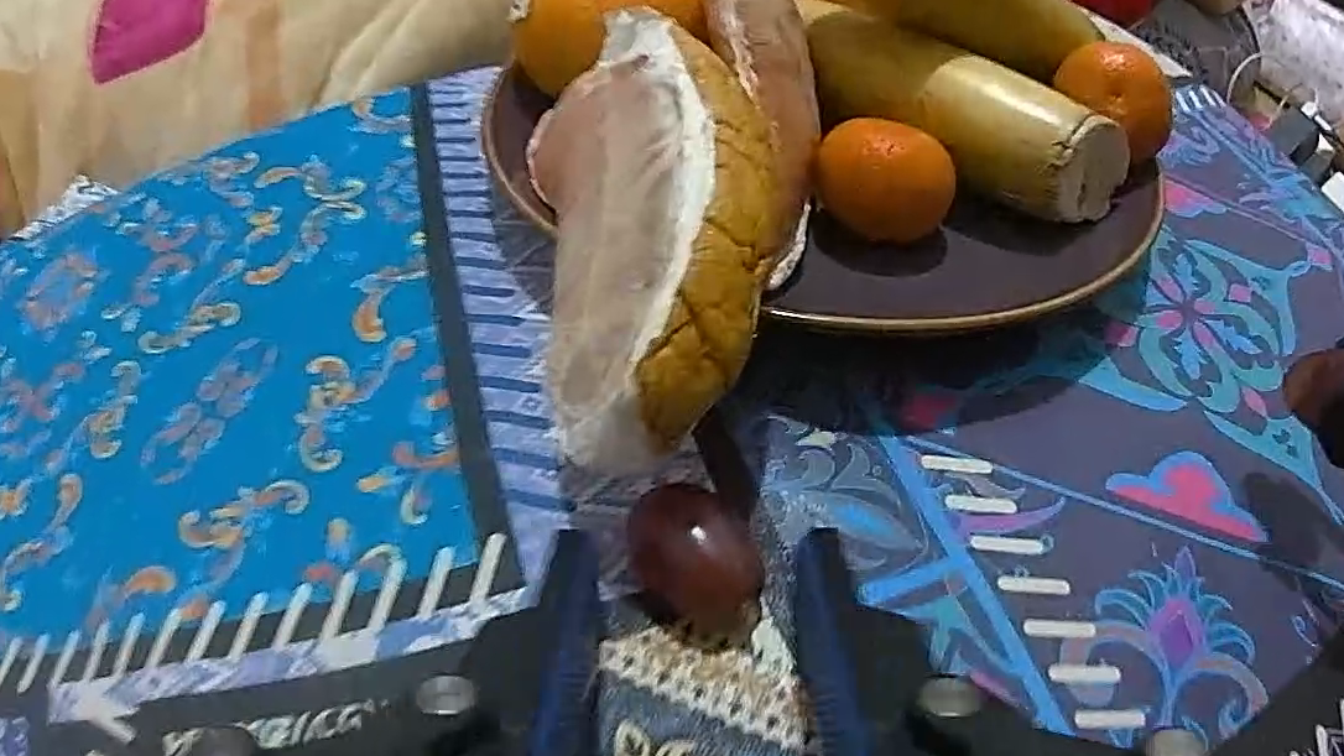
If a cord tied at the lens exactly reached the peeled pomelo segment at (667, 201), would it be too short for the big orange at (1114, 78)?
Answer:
yes
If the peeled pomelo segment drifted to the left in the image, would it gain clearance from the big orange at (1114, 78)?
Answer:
yes
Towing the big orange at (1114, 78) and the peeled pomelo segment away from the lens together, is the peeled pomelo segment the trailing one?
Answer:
yes
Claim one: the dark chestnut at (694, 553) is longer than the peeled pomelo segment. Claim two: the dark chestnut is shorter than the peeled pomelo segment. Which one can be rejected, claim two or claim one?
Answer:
claim one
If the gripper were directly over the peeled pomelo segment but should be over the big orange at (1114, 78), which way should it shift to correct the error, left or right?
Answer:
right
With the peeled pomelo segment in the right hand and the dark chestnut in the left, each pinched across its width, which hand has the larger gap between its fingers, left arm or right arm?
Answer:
right arm
